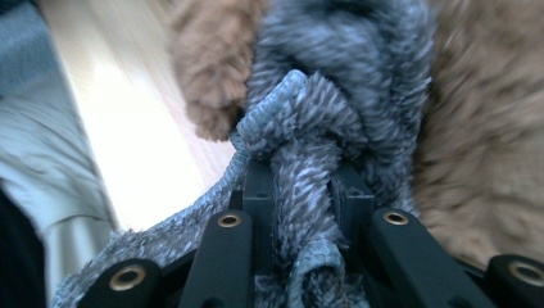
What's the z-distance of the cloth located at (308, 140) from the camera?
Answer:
8.8 centimeters
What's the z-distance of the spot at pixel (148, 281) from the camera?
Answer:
5.4 centimeters
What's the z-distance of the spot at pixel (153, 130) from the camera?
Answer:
18.2 centimeters
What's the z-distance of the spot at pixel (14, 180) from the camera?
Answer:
23.1 centimeters
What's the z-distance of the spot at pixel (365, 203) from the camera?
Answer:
7.4 centimeters
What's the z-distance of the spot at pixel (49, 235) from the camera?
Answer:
19.8 centimeters
